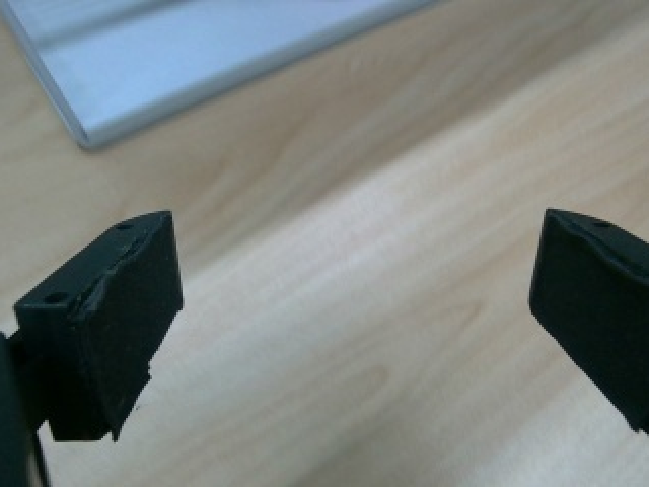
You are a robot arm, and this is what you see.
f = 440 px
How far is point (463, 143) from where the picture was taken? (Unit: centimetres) 23.5 centimetres.
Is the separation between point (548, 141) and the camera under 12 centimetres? Nope.
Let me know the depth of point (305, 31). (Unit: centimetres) 27.9 centimetres.
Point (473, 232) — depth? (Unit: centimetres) 20.4 centimetres.
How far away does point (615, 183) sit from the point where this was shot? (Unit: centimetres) 22.2 centimetres.
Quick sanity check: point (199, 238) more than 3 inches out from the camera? Yep.
